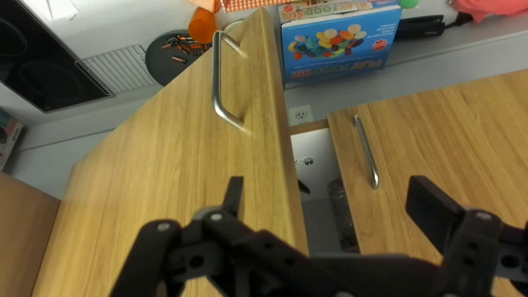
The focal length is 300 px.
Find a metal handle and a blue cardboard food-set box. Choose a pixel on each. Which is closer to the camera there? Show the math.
Metal handle: at (358, 124), depth ~ 40.5 cm
Blue cardboard food-set box: at (336, 44), depth ~ 76.2 cm
Comparison: 40.5 < 76.2
Closer to the camera: metal handle
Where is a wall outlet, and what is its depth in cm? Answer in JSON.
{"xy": [303, 111], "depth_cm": 91.0}
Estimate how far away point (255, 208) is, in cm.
21.2
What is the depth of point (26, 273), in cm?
43.5
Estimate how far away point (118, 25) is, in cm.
86.2
